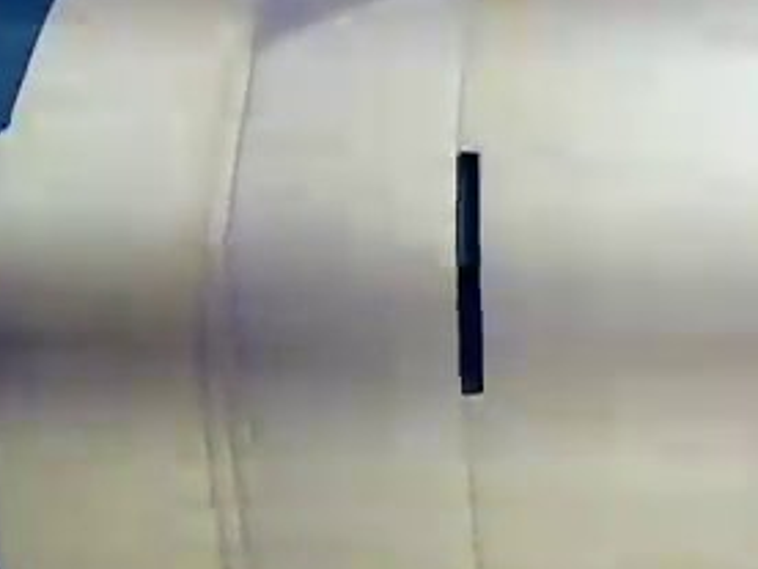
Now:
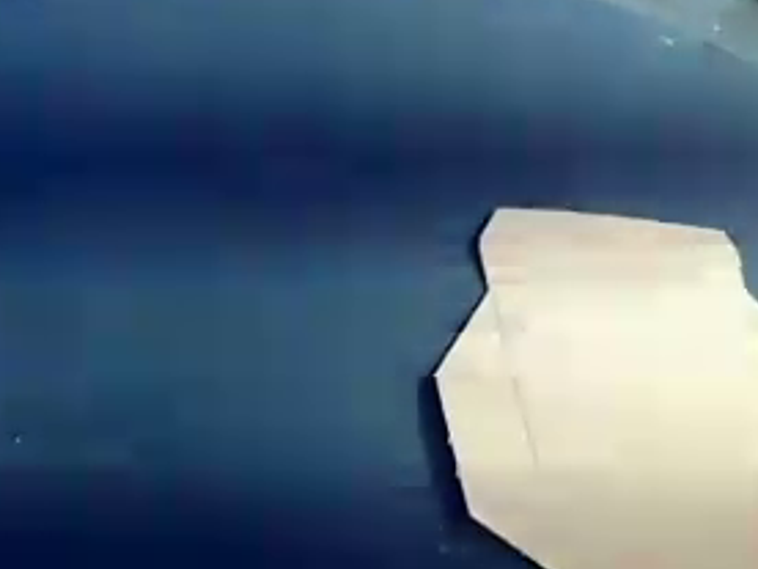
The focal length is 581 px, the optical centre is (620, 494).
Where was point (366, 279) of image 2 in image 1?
out of view
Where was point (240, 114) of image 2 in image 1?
out of view
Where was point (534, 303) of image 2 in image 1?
out of view
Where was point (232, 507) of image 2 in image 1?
out of view
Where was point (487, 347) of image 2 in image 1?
out of view
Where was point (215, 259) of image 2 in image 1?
out of view
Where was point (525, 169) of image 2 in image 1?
out of view
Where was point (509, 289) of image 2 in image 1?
out of view
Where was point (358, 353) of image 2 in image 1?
out of view
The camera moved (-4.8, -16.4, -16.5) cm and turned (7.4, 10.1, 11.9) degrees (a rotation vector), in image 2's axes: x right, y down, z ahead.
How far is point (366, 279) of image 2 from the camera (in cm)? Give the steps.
Same point in image 1: out of view, so can't triangulate
Depth: about 21.0 cm
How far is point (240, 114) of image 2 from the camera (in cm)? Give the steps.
Same point in image 1: out of view, so can't triangulate
Depth: about 17.3 cm
